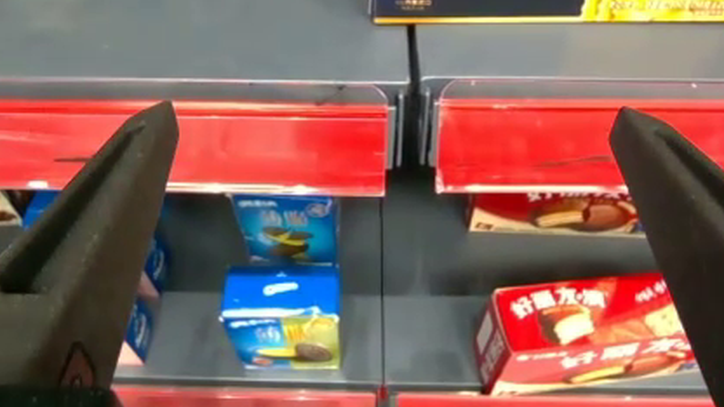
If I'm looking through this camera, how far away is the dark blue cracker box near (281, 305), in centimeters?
46.5 cm
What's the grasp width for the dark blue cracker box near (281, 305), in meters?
0.095 m
